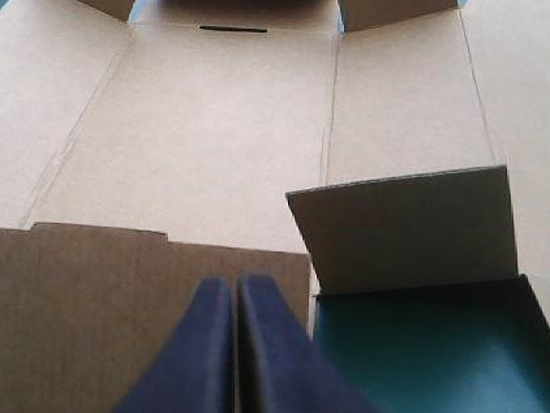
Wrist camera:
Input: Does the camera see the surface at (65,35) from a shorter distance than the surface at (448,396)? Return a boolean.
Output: False
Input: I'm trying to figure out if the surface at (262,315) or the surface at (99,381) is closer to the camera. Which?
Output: The surface at (262,315)
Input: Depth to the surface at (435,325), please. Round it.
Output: 34 centimeters
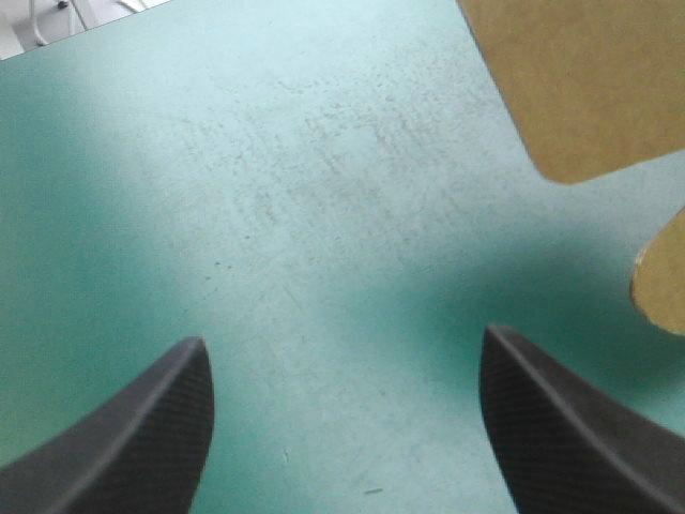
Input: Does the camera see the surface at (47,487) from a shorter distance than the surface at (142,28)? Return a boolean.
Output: True
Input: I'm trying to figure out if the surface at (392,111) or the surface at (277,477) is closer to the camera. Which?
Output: The surface at (277,477)
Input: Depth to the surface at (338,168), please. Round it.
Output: 45 centimeters
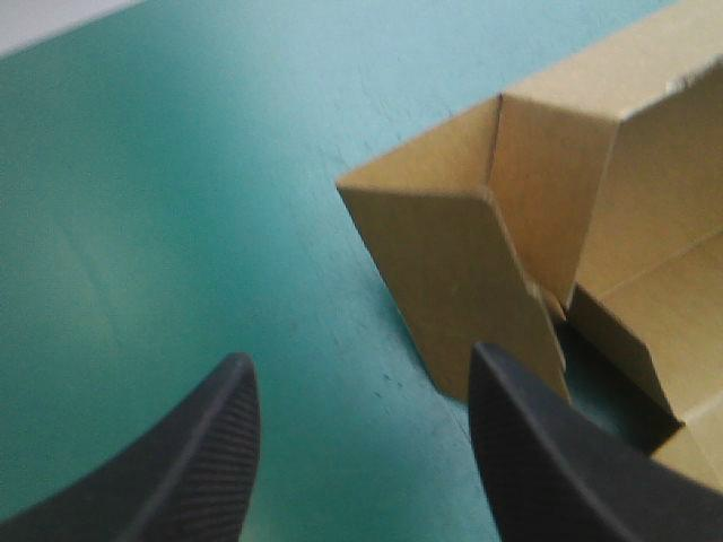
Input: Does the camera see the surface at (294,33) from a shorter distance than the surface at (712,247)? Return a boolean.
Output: False
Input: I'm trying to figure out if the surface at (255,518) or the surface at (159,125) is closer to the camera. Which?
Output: The surface at (255,518)
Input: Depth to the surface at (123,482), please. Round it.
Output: 7 centimeters
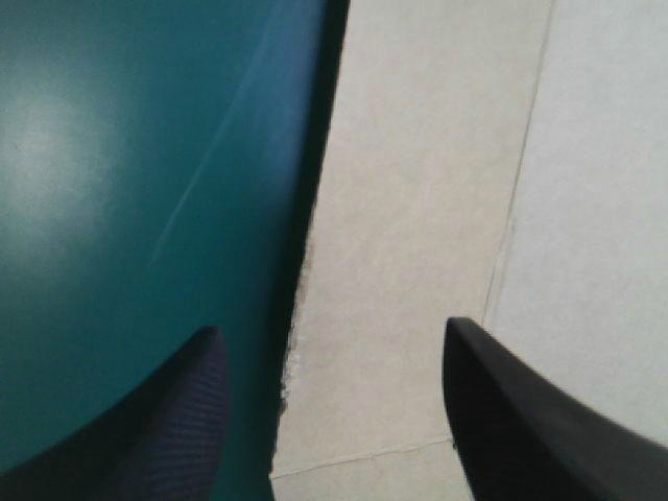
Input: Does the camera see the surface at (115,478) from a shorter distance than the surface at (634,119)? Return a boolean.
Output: True
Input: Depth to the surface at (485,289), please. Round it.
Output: 26 centimeters
